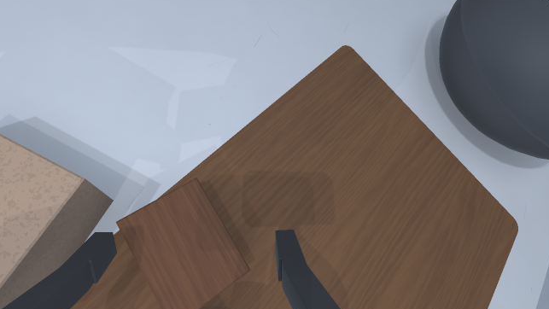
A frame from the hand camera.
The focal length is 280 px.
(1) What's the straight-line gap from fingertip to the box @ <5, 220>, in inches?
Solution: About 2.7 inches.
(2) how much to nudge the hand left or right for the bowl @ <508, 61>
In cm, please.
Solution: Right by 32.6 centimetres.
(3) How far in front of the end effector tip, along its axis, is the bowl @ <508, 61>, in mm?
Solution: About 241 millimetres.
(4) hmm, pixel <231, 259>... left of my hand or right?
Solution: Right.
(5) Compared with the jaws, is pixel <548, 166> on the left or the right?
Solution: Right.
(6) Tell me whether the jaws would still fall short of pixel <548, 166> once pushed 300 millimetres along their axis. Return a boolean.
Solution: False
